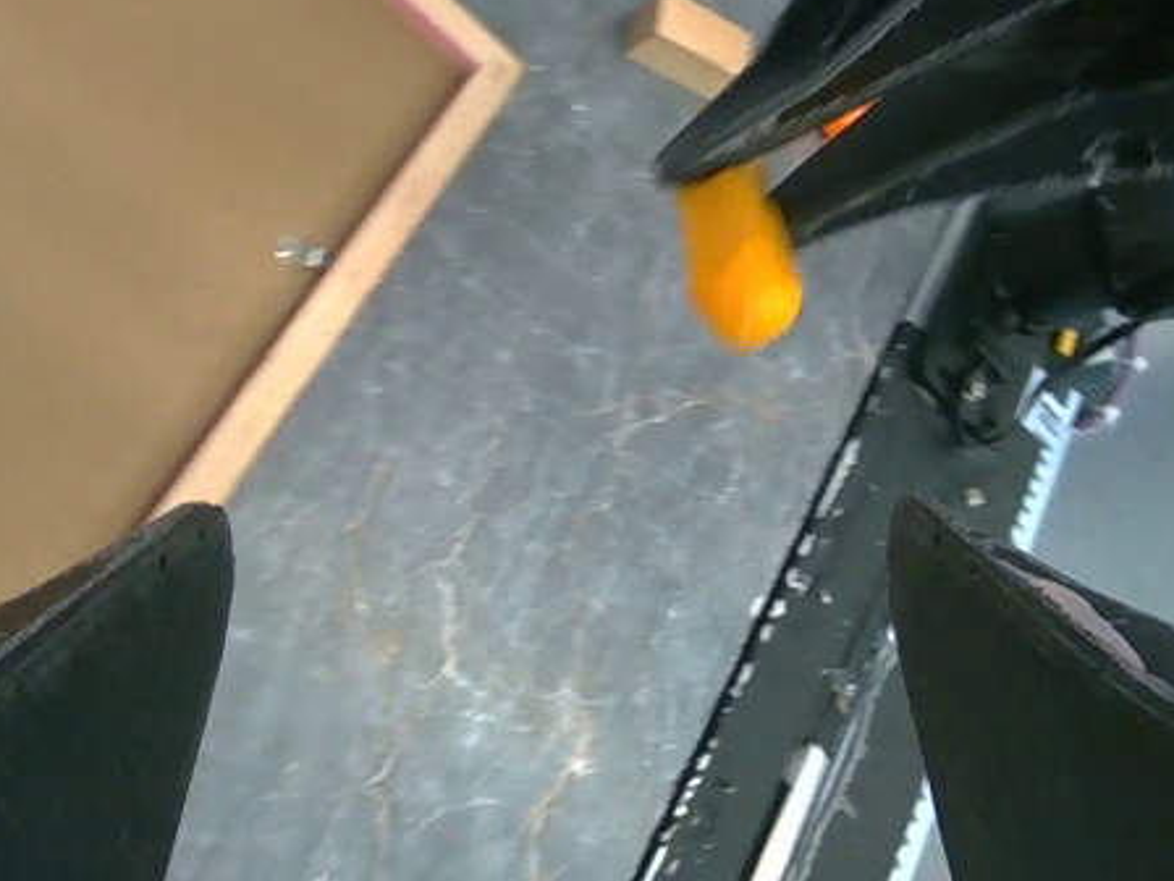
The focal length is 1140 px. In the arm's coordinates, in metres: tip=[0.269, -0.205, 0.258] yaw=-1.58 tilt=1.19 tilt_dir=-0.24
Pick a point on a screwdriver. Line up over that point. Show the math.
Screwdriver: pixel (740, 266)
Going straight down, the gripper lands at: (175, 610)
Error right in the picture ≈ 0.038 m
Error up in the picture ≈ 0.044 m
Picture right, in the arm's axes = (cos(yaw), sin(yaw)) = (cos(-1.58), sin(-1.58)) = (-0.009, -1.000)
Picture up, in the arm's axes = (-sin(yaw), cos(yaw)) = (1.000, -0.009)
Move = error right × picture right + error up × picture up = 0.038 × (-0.009, -1.000) + 0.044 × (1.000, -0.009) = (0.044, -0.038) m
Target = tip + move = (0.269, -0.205) + (0.044, -0.038) = (0.313, -0.243) m
Distance to move = √(0.044² + (-0.038)²) = 0.058 m
Lined up to begin with (within 0.02 m)? 0.058 ≥ 0.02, so no
